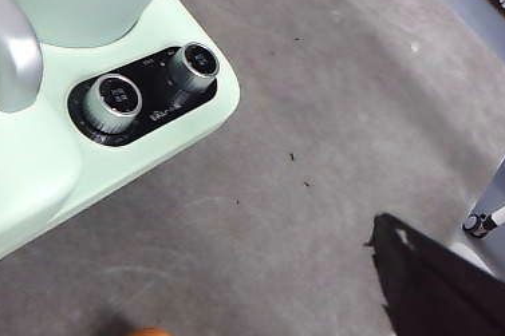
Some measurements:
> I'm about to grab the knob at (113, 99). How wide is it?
A gripper closing on the knob at (113, 99) needs an opening of about 0.032 m.
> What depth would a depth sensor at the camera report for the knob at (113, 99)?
Measured from the camera, the knob at (113, 99) is 0.371 m away.
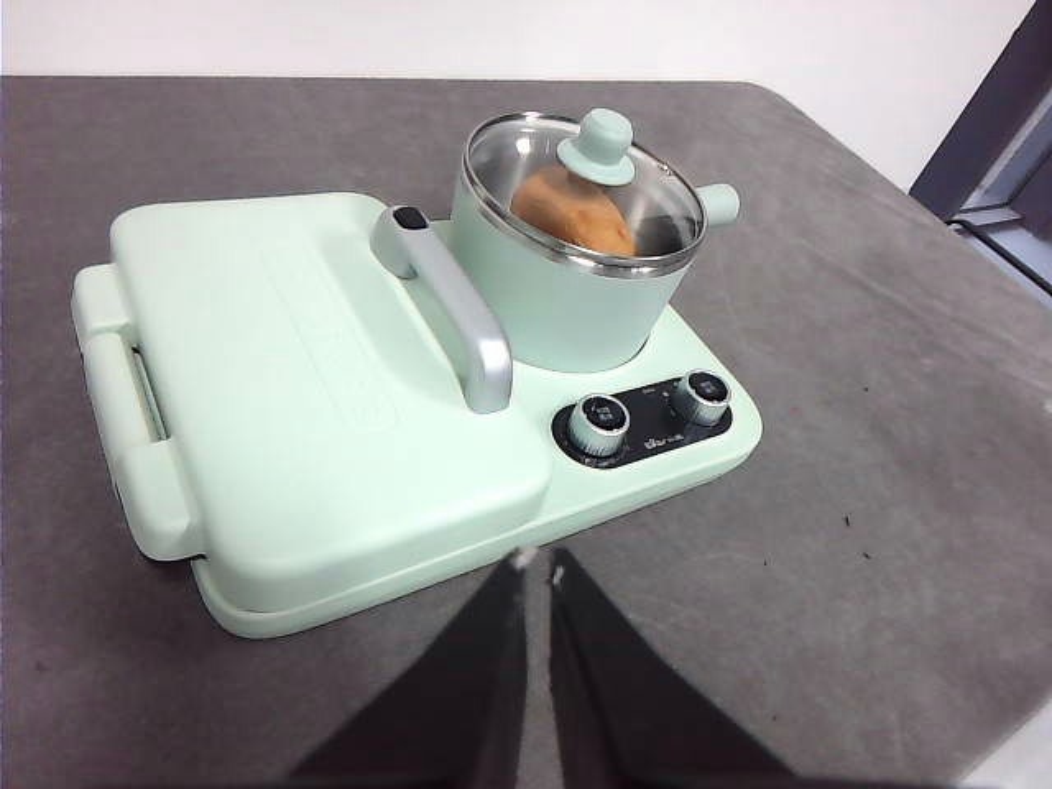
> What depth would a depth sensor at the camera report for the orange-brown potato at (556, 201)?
Measured from the camera, the orange-brown potato at (556, 201) is 0.457 m away.
